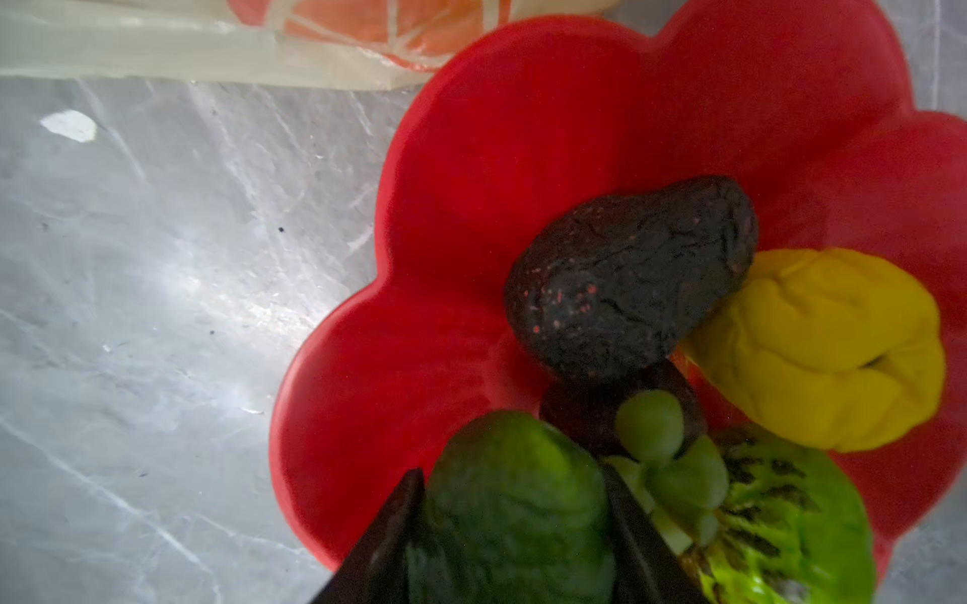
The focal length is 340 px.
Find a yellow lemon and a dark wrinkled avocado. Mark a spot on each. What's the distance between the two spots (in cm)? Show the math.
Yellow lemon: pixel (821, 351), depth ~ 9.8 cm
Dark wrinkled avocado: pixel (626, 271), depth ~ 9.2 cm
Difference across the image ~ 6.3 cm
Depth difference = 9.8 - 9.2 = 0.6 cm
Total distance = sqrt(difference across the image**2 + depth difference**2) = sqrt(6.3**2 + 0.6**2) = 6.3 cm
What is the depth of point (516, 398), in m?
0.150
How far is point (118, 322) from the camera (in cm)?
11.8
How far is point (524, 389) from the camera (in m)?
0.150
